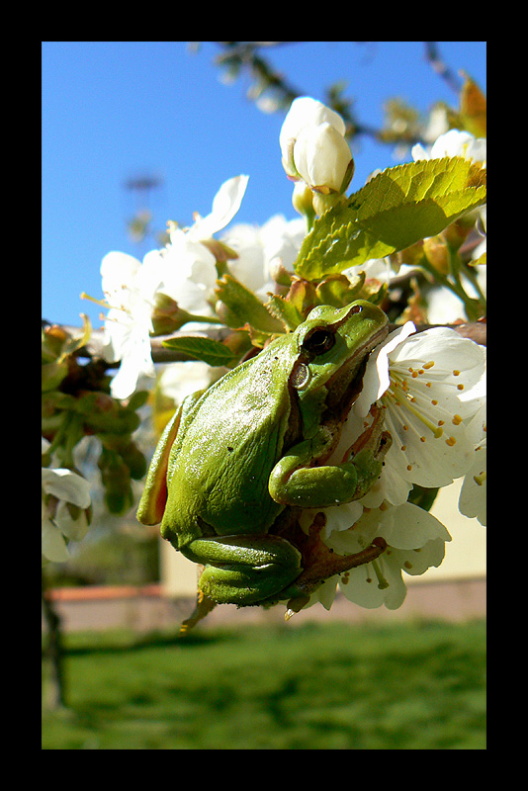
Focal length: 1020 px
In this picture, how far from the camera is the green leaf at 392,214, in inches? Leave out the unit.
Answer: 5.2
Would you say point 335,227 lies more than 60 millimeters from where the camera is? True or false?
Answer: true
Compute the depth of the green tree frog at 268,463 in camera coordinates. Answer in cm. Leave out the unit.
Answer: 12.9
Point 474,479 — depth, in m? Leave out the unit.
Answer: 0.142
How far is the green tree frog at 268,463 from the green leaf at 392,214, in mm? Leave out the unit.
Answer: 36
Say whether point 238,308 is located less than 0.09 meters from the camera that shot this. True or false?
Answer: false
